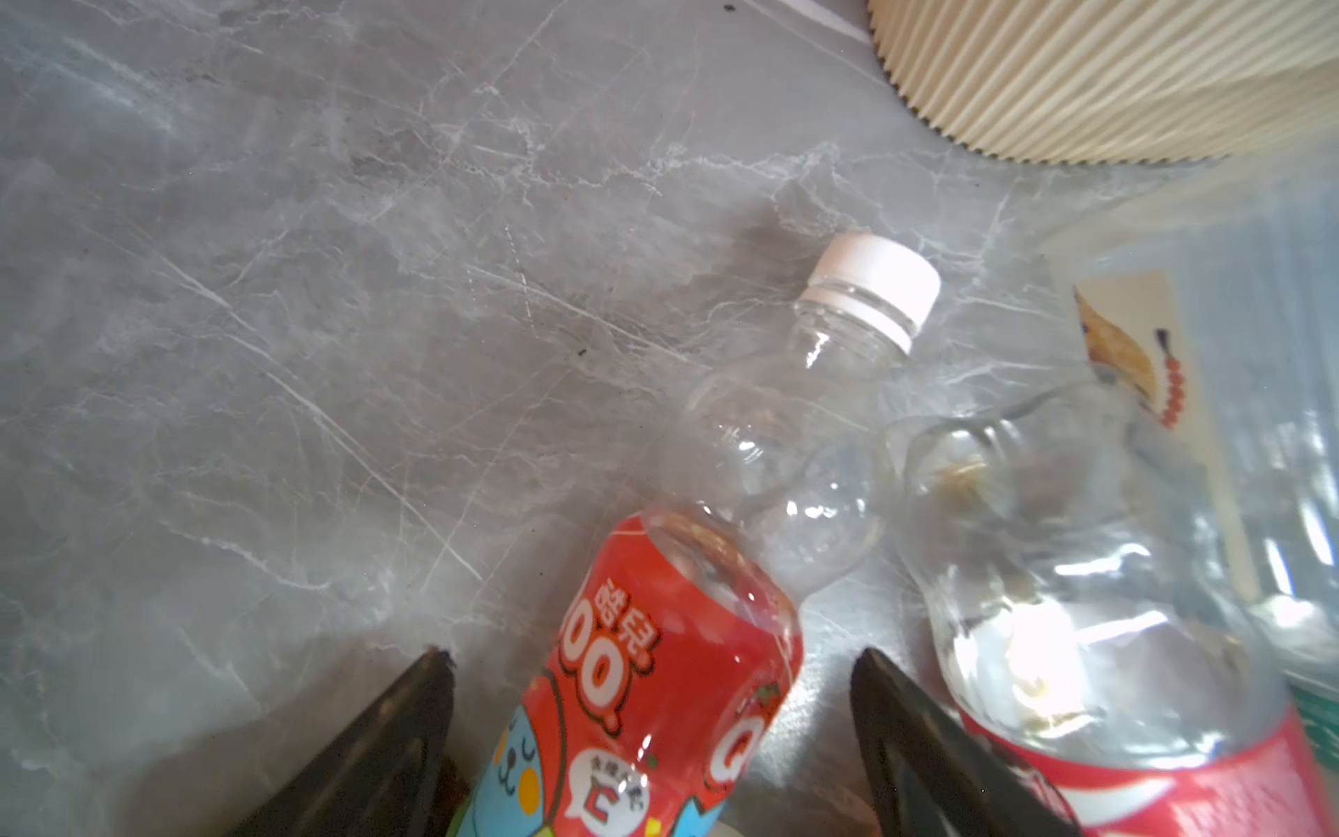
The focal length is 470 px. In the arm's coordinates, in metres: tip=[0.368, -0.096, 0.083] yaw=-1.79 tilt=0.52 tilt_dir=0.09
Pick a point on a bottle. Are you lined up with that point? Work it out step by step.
Bottle: pixel (648, 707)
Where the gripper would land: (657, 656)
Offset right in the picture: about -0.003 m
Offset up in the picture: about -0.011 m
Picture right, in the arm's axes = (cos(yaw), sin(yaw)) = (cos(-1.79), sin(-1.79)) = (-0.217, -0.976)
Picture up, in the arm's axes = (-sin(yaw), cos(yaw)) = (0.976, -0.217)
Move = offset right * picture right + offset up * picture up = -0.003 * (-0.217, -0.976) + (-0.011) * (0.976, -0.217) = (-0.010, 0.005) m
Goal = tip + move = (0.368, -0.096) + (-0.010, 0.005) = (0.358, -0.091) m
Distance to move = sqrt((-0.010)^2 + 0.005^2) = 0.011 m
Lined up (within 0.02 m)? 0.011 < 0.02, so yes
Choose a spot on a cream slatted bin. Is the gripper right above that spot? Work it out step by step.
Cream slatted bin: pixel (1034, 79)
Where the gripper would land: (657, 656)
Offset right in the picture: about 0.091 m
Offset up in the picture: about 0.128 m
Picture right, in the arm's axes = (cos(yaw), sin(yaw)) = (cos(-1.79), sin(-1.79)) = (-0.217, -0.976)
Picture up, in the arm's axes = (-sin(yaw), cos(yaw)) = (0.976, -0.217)
Move = offset right * picture right + offset up * picture up = 0.091 * (-0.217, -0.976) + 0.128 * (0.976, -0.217) = (0.105, -0.117) m
Goal = tip + move = (0.368, -0.096) + (0.105, -0.117) = (0.473, -0.213) m
Distance to move = sqrt(0.105^2 + (-0.117)^2) = 0.157 m
Lined up (within 0.02 m)? 0.157 >= 0.02, so no
